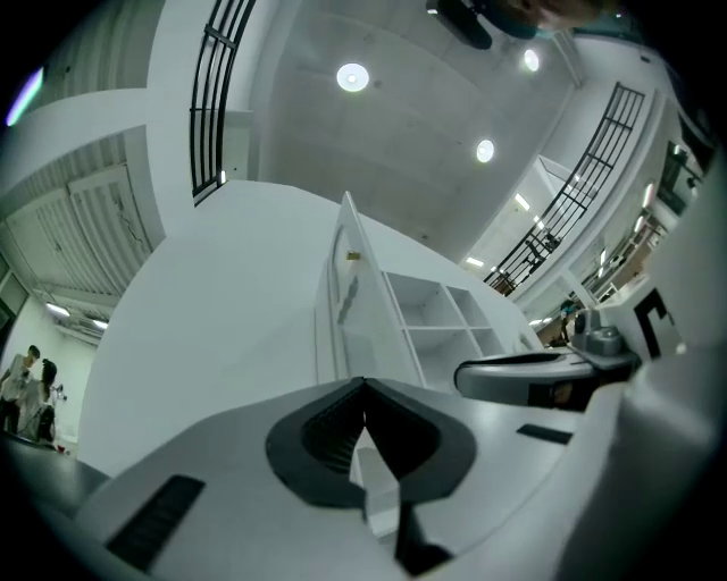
### The spot at pixel <223, 309> is how far from the camera?
Options: 17 cm | 34 cm | 66 cm
66 cm

### Please tell me the depth of the spot at pixel <482, 286> as seen from the camera.
Options: 137 cm | 201 cm
201 cm

### distance from camera to the spot at pixel <446, 242>?
Options: 549 cm | 335 cm | 900 cm
549 cm

### What's the depth of the spot at pixel <433, 163> in this frame?
Options: 677 cm | 133 cm | 229 cm | 393 cm
393 cm

